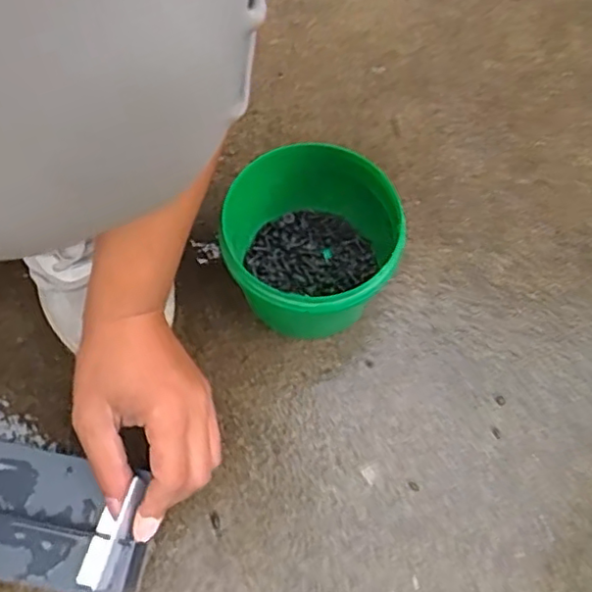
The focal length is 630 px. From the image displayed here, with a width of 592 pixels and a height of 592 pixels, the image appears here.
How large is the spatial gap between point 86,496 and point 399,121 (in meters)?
0.42

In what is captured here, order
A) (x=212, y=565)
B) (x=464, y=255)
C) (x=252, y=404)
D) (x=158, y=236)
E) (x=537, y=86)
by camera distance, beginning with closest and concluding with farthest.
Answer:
(x=158, y=236) → (x=212, y=565) → (x=252, y=404) → (x=464, y=255) → (x=537, y=86)

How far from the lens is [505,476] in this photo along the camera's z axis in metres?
0.48

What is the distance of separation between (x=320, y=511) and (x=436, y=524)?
0.08 meters

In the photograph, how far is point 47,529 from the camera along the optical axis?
16.50 inches

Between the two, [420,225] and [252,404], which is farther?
[420,225]

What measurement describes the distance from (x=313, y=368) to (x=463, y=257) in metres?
0.17

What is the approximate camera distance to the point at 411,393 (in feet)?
1.66

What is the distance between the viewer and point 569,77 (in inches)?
24.61

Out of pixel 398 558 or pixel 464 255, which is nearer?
pixel 398 558

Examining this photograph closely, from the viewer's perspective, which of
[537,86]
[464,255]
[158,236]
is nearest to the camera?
[158,236]

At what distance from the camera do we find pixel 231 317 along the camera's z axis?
528mm

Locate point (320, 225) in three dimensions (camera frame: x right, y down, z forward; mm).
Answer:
(22, -62, 544)

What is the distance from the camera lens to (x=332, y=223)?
21.48 inches

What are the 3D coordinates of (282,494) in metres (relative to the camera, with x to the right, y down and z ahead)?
(-0.009, 0.143, 0.473)

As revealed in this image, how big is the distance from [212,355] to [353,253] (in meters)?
0.14

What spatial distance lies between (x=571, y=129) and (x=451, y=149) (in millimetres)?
114

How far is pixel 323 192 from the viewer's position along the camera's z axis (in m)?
0.50

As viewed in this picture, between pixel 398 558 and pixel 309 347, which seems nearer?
pixel 398 558

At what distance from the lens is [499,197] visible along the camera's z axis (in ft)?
1.88

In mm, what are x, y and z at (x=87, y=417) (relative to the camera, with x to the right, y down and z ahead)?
(-130, 74, 406)

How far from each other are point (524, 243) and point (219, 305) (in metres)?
0.28

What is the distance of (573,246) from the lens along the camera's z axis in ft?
1.83
